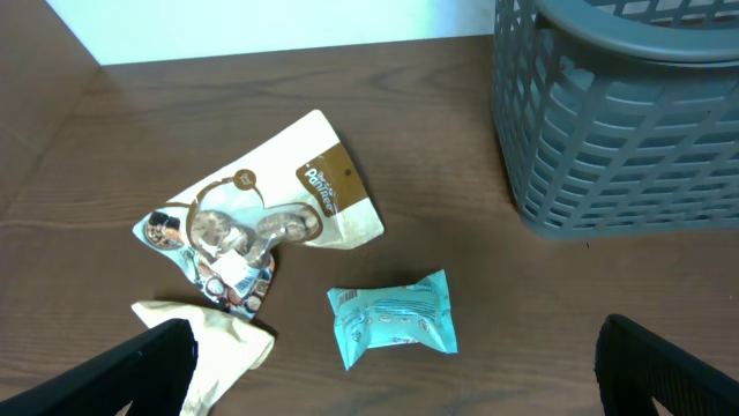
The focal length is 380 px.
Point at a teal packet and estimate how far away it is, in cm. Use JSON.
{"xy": [390, 316], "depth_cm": 34.9}
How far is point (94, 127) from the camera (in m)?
0.609
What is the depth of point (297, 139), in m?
0.416
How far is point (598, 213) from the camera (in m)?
0.344
